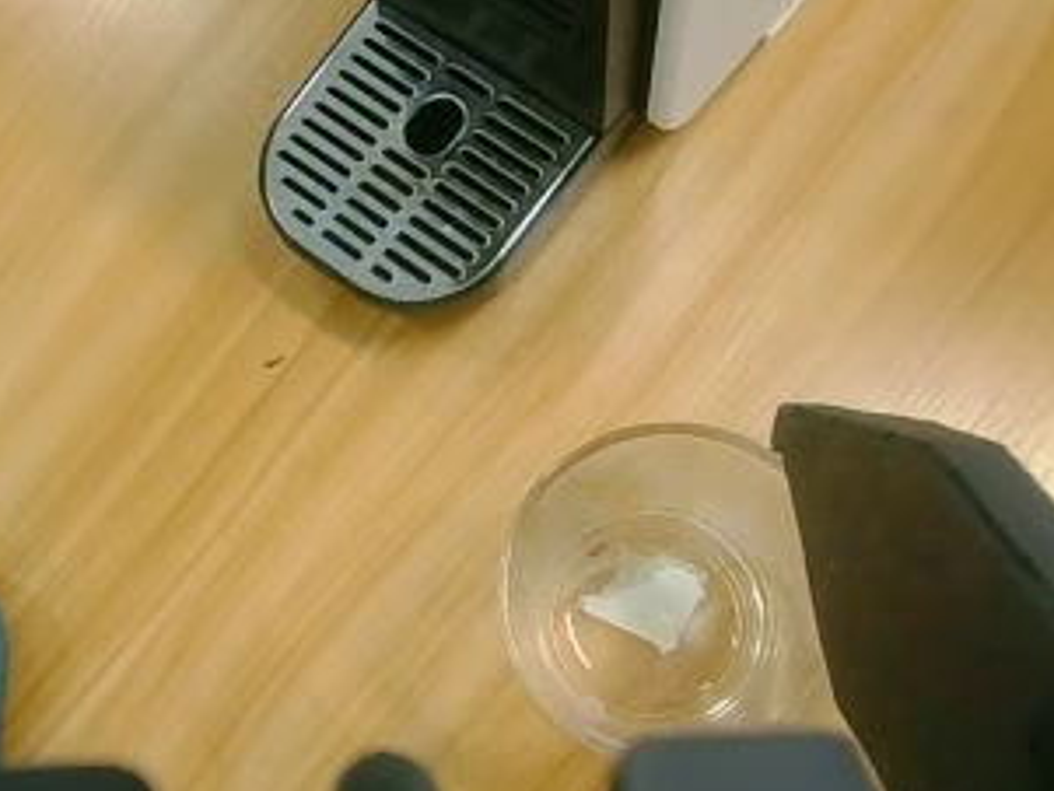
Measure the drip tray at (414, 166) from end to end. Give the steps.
True size ≈ 7.4 cm
Endpoints: (347, 279), (480, 65)
Size in pixels = √((480 - 347)² + (279 - 65)²) = 252 px
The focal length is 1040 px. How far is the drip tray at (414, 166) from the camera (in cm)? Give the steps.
Distance = focal length × true size / size in pixels = 1040 × 7.4 / 252 = 30.5 cm
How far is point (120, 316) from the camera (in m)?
0.340
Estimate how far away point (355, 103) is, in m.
0.308
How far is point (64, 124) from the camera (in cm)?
35.5
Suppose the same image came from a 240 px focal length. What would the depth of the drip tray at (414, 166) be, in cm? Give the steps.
Distance = focal length × true size / size in pixels = 240 × 7.4 / 252 = 7.0 cm
